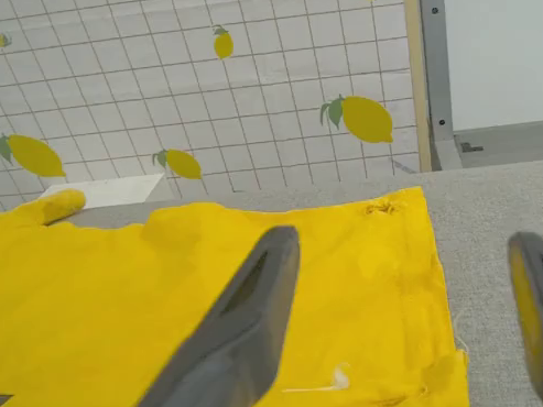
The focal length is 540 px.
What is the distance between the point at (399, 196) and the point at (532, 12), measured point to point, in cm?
It comes to 74.1 centimetres.

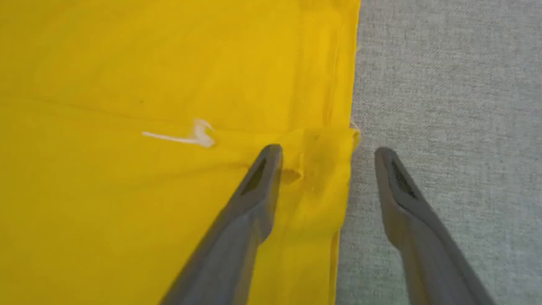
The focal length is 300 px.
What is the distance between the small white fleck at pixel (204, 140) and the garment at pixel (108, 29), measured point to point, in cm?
It comes to 7.0 centimetres.

